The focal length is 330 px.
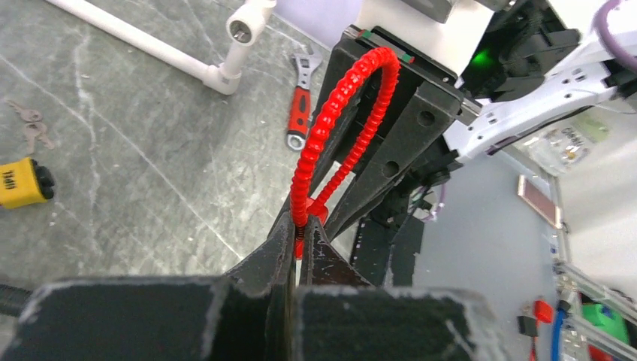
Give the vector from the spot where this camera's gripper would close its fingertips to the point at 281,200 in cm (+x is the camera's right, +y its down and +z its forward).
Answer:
(-4.9, 1.0, 34.5)

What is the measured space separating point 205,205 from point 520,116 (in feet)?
1.436

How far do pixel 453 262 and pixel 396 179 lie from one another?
0.492 metres

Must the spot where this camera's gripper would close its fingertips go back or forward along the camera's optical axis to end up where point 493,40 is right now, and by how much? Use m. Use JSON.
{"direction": "forward", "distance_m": 0.091}

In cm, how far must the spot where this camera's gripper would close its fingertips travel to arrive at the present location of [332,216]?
3.9

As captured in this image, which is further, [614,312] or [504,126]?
[614,312]

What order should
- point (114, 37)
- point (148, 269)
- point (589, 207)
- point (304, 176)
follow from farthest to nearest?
point (589, 207), point (114, 37), point (148, 269), point (304, 176)

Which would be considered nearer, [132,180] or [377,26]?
[377,26]

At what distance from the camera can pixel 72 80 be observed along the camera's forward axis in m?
0.426

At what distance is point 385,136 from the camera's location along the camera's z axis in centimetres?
17.9

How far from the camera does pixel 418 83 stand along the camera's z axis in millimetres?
153

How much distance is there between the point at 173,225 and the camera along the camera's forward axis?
41.0 centimetres

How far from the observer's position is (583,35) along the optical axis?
0.276 m

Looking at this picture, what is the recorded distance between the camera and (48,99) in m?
0.403

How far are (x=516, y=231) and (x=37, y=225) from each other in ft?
2.783

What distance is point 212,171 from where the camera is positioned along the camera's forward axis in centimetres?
46.3

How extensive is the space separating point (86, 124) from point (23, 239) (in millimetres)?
154

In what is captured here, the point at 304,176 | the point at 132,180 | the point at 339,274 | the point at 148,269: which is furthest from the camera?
the point at 132,180

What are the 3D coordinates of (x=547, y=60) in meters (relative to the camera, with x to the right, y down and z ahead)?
(0.181, -0.096, 0.252)

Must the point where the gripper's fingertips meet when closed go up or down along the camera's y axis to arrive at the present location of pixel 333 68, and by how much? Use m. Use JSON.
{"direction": "up", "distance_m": 0.073}

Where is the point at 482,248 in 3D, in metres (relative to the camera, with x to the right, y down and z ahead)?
(0.334, 0.134, 0.653)

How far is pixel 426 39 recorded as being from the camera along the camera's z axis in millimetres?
154

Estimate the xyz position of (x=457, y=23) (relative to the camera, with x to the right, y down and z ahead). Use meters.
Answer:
(0.063, -0.072, 0.145)

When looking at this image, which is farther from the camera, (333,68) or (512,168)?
(512,168)

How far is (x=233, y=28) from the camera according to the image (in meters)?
0.387

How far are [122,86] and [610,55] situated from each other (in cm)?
58.2

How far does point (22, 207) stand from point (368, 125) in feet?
1.308
